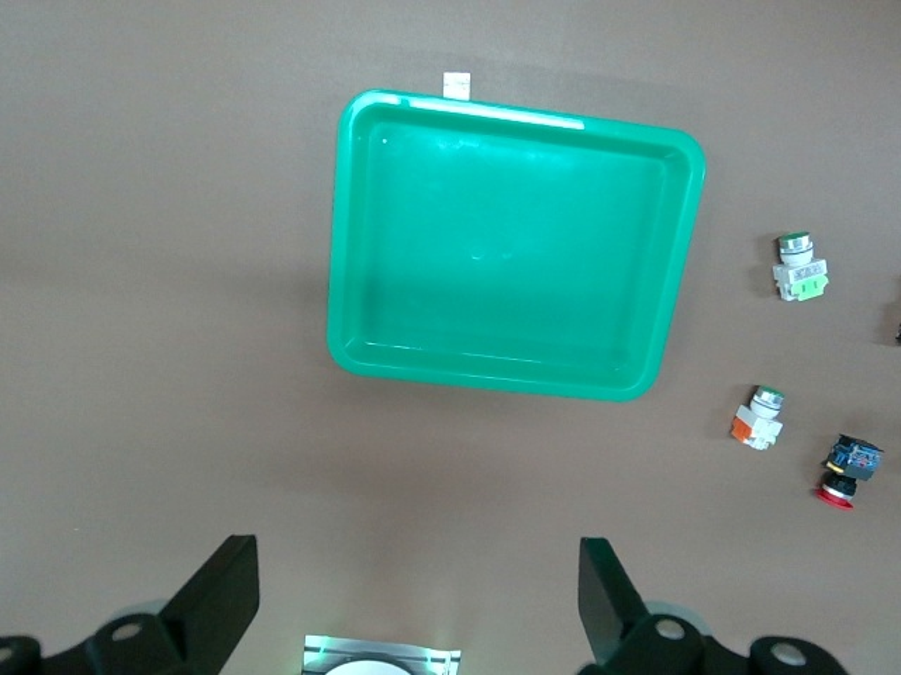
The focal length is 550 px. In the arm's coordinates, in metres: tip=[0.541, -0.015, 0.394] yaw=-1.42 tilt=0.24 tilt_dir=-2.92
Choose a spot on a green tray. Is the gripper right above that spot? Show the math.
Green tray: at (506, 113)
Going straight down, the gripper lands at: (436, 278)
Gap right in the image ~ 0.065 m
Gap up in the image ~ 0.151 m
Image right, in the arm's axes = (cos(yaw), sin(yaw)) = (cos(-1.42), sin(-1.42)) = (0.150, -0.989)
Image up, in the arm's axes = (-sin(yaw), cos(yaw)) = (0.989, 0.150)
Move = gap right * image right + gap up * image up = 0.065 * (0.150, -0.989) + 0.151 * (0.989, 0.150) = (0.159, -0.042) m
New position = tip + move = (0.541, -0.015) + (0.159, -0.042) = (0.700, -0.057) m
Distance to move = sqrt(0.159**2 + (-0.042)**2) = 0.164 m
Lined up (within 0.02 m)? 0.164 >= 0.02, so no
